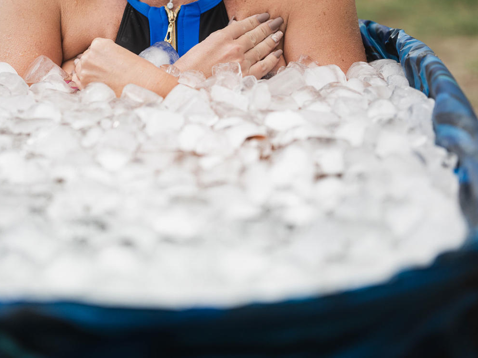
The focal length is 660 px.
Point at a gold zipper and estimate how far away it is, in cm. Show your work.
Location: (172, 27)
Edge pixels: (172, 11), (174, 50)
Apparent span = sqrt((174 - 172)^2 + (50 - 11)^2) = 39 px
Physical span ≈ 6.2 cm
Distance from the camera = focal length * physical span / apparent span = 660 * 6.2 / 39 = 104.9 cm
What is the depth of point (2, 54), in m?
1.007
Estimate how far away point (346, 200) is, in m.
0.629
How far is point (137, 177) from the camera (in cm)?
65.4
